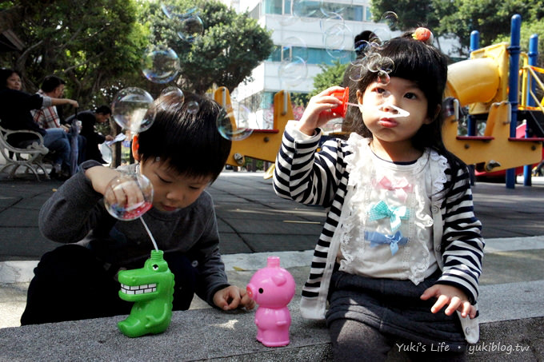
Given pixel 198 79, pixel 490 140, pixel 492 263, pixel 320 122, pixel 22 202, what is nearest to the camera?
pixel 320 122

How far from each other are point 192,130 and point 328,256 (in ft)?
1.94

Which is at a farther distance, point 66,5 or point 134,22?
point 134,22

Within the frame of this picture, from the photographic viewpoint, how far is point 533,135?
32.2 ft

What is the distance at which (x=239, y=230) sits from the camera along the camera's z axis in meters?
3.67

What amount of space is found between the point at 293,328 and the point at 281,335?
0.55 feet

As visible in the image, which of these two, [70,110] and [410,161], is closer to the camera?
[410,161]

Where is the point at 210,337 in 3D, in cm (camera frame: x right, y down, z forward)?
(-18, 45, 143)

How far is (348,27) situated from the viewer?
2.71 m

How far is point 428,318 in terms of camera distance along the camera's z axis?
1468mm

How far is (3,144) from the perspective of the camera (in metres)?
6.11

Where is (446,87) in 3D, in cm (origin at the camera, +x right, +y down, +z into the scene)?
(62, -33, 176)

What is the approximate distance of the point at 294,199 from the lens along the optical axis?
162cm

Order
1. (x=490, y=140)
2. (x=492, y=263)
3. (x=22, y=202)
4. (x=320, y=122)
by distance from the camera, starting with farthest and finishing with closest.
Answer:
(x=490, y=140) > (x=22, y=202) > (x=492, y=263) > (x=320, y=122)

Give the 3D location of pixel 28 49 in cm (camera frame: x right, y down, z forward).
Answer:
(-650, -352, 1318)

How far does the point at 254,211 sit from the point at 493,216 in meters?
2.55

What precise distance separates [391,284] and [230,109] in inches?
33.3

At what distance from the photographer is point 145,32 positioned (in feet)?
59.4

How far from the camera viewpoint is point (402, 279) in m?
1.53

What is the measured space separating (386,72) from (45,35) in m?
13.0

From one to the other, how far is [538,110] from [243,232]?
26.9ft

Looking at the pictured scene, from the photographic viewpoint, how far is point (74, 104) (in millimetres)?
6395

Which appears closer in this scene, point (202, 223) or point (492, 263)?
point (202, 223)
